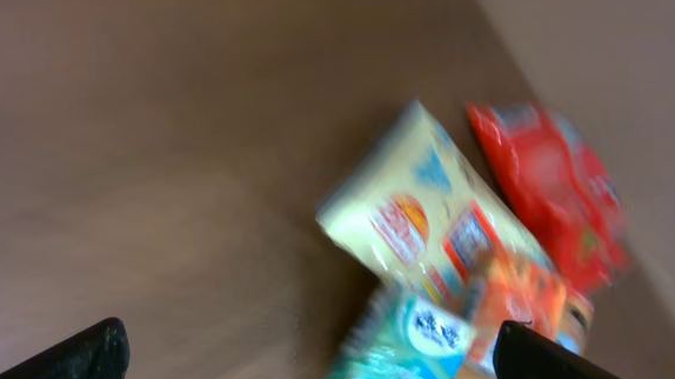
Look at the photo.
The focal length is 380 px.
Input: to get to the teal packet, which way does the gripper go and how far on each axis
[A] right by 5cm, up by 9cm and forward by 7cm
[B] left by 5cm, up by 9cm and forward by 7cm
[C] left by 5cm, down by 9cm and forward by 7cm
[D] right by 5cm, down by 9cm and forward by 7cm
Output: D
